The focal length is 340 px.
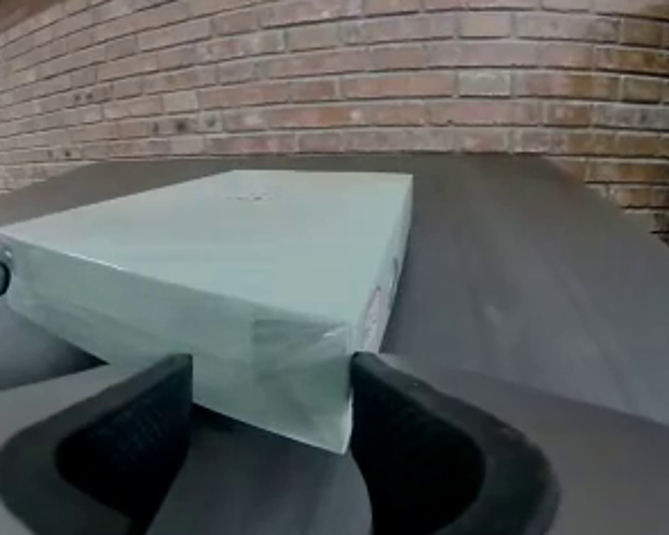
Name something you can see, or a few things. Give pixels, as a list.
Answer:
- box [234,259]

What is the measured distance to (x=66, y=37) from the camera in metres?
0.681

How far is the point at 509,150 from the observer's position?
2.230 ft

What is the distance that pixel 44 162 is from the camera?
93.2 centimetres

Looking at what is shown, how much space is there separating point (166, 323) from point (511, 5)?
2.588ft

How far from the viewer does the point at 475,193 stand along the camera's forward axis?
497 mm

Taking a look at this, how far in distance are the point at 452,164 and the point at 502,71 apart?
0.742 feet

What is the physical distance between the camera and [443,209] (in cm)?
45.2

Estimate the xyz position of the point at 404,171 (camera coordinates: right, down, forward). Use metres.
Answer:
(0.133, -0.172, 0.613)

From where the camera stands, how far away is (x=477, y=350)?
236mm

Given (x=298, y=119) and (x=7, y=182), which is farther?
(x=7, y=182)

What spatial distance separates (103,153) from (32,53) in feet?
1.583

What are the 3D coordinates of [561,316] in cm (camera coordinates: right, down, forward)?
(17.7, 4.4, 25.7)

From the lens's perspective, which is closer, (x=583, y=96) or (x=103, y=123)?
(x=583, y=96)

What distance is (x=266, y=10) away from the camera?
0.599 metres

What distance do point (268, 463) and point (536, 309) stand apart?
0.732ft

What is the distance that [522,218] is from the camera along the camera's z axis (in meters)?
0.416

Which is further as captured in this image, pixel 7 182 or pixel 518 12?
pixel 7 182
